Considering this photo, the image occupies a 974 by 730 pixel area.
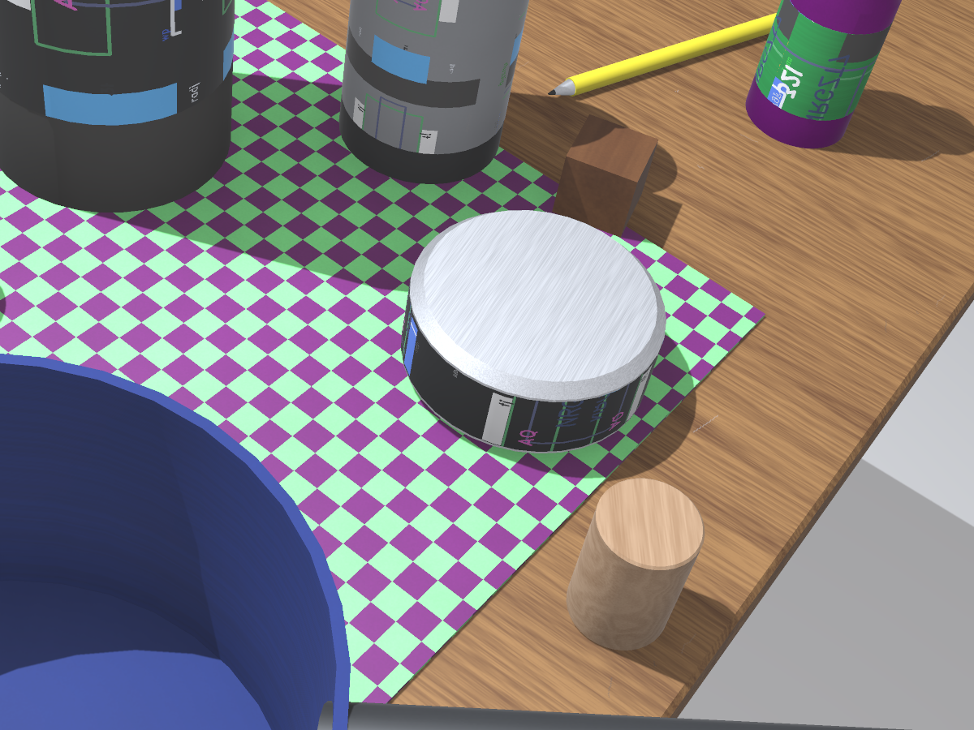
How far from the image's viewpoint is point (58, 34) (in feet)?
1.510

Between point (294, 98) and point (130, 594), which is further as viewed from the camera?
point (294, 98)

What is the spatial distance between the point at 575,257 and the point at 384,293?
7.1 centimetres

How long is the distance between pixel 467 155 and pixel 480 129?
0.012 meters

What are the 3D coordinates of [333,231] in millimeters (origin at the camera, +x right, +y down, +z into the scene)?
(-56, -48, 528)

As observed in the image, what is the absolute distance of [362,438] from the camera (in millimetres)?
468

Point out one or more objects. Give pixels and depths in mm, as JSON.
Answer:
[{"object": "cylinder", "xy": [634, 563], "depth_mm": 400}, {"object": "can", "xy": [531, 331], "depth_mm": 462}]

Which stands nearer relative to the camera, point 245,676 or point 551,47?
point 245,676

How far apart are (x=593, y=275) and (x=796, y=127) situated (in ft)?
0.531

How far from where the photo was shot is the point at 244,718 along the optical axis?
394mm

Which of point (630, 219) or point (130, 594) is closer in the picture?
point (130, 594)

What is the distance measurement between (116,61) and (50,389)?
0.157 metres

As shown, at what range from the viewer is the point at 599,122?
1.800 ft

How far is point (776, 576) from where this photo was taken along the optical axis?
0.485m

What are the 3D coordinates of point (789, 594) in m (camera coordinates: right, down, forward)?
(0.307, 0.234, 1.485)

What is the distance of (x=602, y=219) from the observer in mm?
547

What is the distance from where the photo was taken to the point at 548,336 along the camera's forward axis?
46.2 centimetres

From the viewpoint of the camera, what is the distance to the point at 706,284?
0.540 meters
